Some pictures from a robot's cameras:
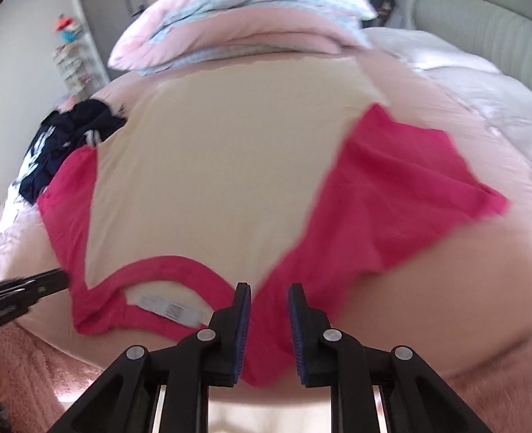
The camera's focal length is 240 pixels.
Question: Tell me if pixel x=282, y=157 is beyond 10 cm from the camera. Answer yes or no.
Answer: yes

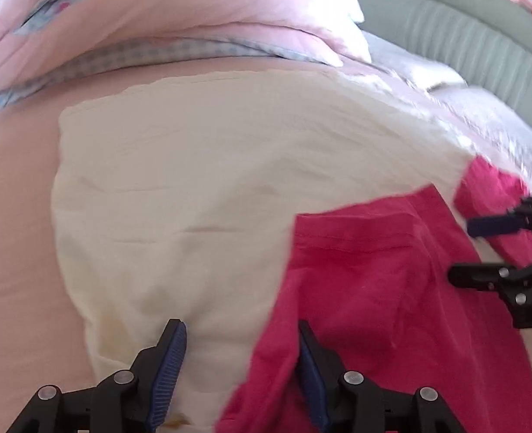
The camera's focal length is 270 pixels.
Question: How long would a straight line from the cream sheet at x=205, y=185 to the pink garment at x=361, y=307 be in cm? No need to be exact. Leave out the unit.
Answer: 13

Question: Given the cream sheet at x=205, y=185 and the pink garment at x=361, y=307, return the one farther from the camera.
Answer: cream sheet

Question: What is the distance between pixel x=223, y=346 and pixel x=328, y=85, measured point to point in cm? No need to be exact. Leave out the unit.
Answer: 41

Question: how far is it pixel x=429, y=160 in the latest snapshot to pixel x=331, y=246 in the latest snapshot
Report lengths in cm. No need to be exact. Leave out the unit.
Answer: 22

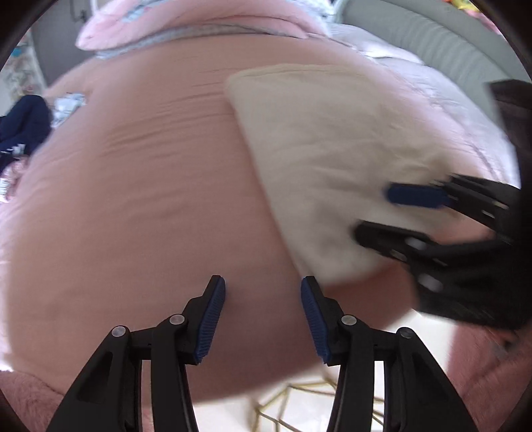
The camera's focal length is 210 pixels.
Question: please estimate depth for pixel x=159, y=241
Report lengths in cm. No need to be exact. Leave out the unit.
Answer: 13

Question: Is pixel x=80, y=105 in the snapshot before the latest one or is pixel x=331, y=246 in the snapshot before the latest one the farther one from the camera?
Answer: pixel x=80, y=105 in the snapshot before the latest one

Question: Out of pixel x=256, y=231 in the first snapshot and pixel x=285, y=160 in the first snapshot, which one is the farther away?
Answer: pixel x=285, y=160 in the first snapshot

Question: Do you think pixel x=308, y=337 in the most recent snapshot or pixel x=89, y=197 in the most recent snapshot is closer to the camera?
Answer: pixel x=308, y=337 in the most recent snapshot

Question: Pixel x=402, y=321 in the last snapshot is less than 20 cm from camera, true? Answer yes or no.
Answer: yes

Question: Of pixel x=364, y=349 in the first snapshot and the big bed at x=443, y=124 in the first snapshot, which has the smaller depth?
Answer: pixel x=364, y=349 in the first snapshot

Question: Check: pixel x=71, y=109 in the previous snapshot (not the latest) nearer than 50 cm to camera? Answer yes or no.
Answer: yes

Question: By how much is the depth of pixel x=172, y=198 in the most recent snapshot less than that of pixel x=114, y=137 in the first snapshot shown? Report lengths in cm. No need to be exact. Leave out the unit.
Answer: 22

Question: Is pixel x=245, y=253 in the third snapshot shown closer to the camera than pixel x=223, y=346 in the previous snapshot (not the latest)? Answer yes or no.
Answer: no

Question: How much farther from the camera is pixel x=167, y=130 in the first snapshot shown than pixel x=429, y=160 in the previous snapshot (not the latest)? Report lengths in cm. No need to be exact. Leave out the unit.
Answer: 8

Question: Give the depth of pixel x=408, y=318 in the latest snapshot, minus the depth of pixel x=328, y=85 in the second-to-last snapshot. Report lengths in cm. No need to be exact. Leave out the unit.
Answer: -27

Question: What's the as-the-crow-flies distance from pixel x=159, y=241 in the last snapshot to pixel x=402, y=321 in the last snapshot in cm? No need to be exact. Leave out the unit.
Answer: 19

